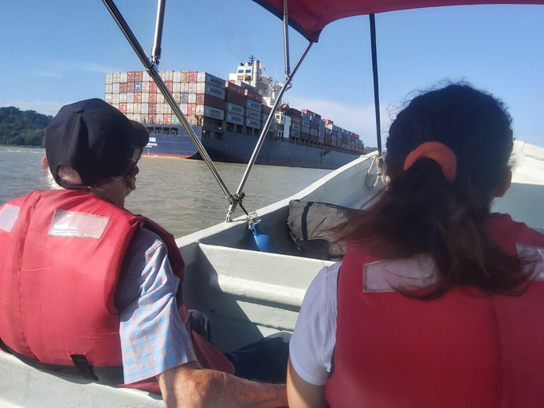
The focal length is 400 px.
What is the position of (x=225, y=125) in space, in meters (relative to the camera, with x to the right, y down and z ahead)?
(-3.48, -5.91, 30.18)

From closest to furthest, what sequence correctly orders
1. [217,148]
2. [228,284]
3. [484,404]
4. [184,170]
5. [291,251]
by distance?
[484,404] → [228,284] → [291,251] → [184,170] → [217,148]

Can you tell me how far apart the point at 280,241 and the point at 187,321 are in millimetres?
1730

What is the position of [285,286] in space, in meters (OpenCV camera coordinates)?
(0.05, 0.32, 1.56)

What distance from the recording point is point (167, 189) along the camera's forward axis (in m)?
10.4

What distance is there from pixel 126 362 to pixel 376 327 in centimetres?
54

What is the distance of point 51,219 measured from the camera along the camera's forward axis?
911 millimetres

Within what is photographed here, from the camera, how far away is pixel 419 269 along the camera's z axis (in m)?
0.63

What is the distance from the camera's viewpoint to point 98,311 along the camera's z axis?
0.83 metres

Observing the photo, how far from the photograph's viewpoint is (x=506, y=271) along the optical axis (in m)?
0.60

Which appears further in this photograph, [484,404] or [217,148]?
[217,148]

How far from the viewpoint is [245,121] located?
32190 mm

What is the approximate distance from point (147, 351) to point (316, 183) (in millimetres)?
2842

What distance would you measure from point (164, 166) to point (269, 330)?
63.8 feet

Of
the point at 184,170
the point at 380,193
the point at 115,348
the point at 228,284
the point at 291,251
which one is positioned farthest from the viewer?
the point at 184,170

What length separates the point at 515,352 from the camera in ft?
1.84

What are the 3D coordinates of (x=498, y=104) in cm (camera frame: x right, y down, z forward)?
(42, -19, 75)

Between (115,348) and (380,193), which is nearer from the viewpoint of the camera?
(380,193)

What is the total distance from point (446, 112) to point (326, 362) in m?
0.50

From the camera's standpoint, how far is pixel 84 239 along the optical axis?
88 centimetres

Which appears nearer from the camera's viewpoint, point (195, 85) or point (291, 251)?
point (291, 251)

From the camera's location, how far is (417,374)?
0.59 metres

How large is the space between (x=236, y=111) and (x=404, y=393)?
3147cm
